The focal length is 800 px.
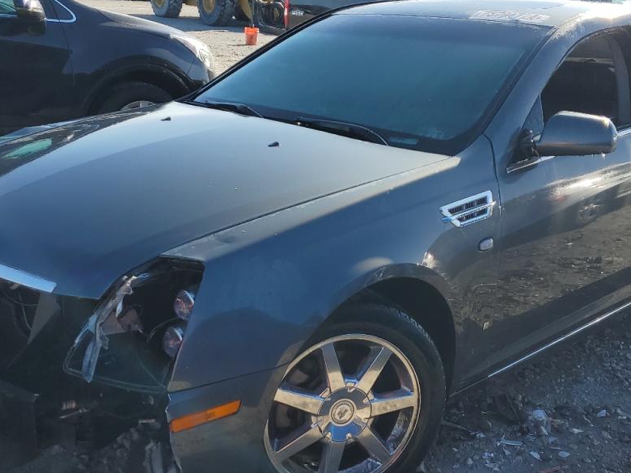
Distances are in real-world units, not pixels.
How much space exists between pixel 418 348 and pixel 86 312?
107 centimetres

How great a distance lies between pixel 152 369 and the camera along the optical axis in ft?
7.31

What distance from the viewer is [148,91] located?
596 cm

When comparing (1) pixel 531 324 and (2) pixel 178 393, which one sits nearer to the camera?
(2) pixel 178 393

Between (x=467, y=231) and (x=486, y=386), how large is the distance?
3.61 ft

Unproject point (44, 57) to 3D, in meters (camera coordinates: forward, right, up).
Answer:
(5.50, -1.85, 1.22)

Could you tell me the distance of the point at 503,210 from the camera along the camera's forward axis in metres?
2.88

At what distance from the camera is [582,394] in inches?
143

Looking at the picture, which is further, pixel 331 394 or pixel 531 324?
pixel 531 324

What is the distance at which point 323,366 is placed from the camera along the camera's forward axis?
2.47 metres

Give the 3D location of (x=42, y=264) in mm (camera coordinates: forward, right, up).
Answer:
(2324, -789, -82)

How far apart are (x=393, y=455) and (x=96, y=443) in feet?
3.31

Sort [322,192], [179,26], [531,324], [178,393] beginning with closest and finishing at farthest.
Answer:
[178,393], [322,192], [531,324], [179,26]

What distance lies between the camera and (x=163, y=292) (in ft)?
7.71

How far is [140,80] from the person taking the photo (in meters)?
5.96

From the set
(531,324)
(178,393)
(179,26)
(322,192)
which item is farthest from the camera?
(179,26)

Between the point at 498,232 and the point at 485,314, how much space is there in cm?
30

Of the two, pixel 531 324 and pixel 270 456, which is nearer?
pixel 270 456

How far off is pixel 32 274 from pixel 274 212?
72 cm

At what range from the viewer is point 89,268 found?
2.27 meters

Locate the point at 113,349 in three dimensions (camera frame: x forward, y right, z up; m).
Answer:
(2.27, -0.57, -0.32)

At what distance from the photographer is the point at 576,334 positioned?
346 centimetres

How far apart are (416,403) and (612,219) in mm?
1306
